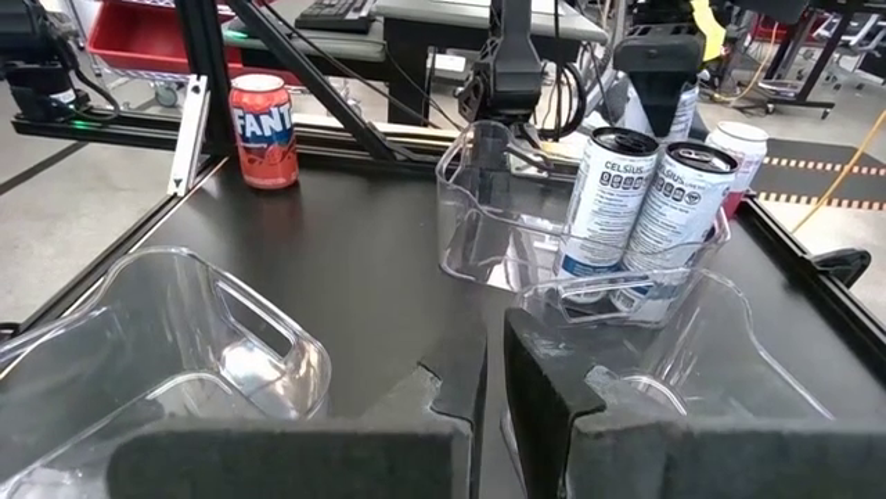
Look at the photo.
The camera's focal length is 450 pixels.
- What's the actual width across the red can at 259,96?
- Side to side, the width of the red can at 259,96 is about 2.4 inches.
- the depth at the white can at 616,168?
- Seen from the camera, the white can at 616,168 lies at a depth of 12.5 inches.
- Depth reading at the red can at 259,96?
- Seen from the camera, the red can at 259,96 lies at a depth of 19.1 inches.
